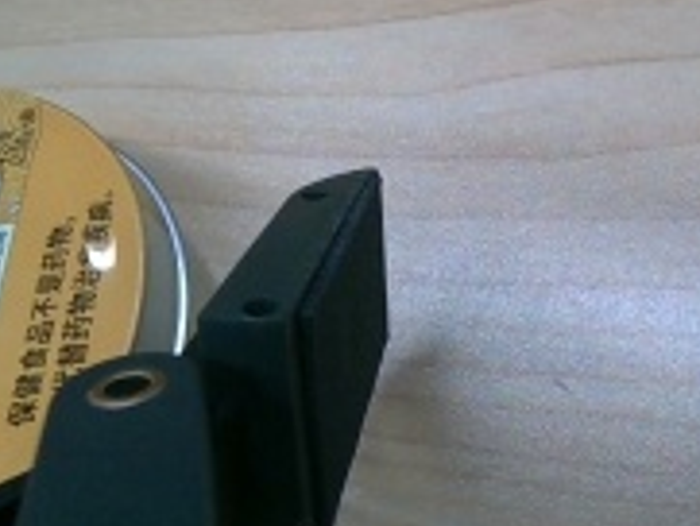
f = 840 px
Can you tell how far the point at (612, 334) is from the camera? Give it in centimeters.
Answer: Looks like 10.8 centimeters.
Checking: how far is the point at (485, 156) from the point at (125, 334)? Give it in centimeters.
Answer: The distance is about 5.6 centimeters.
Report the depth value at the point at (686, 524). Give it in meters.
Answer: 0.096 meters.
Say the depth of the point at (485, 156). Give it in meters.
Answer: 0.126 meters, roughly.
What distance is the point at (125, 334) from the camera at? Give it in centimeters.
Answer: Estimated at 10.1 centimeters.
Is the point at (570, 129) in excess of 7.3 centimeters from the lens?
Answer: yes
